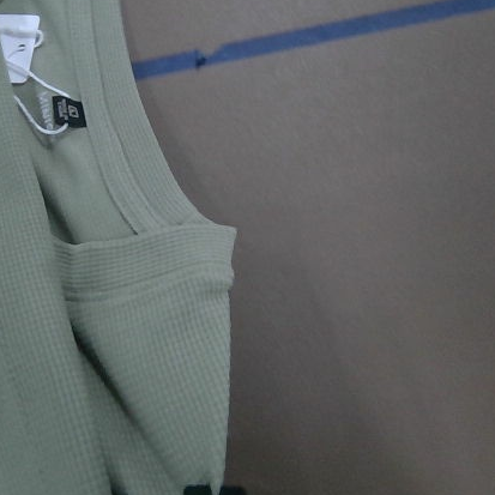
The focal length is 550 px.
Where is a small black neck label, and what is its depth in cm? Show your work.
Pixel: (68, 110)
Endpoints: (53, 112), (83, 112)
Apparent size = 83 - 53 = 30 px
Physical size: about 1.3 cm
Distance from the camera = focal length * physical size / apparent size = 550 * 1.3 / 30 = 23.8 cm
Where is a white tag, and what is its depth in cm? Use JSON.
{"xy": [18, 29], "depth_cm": 26.4}
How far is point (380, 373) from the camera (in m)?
0.206
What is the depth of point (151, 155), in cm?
23.4
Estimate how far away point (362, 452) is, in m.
0.196
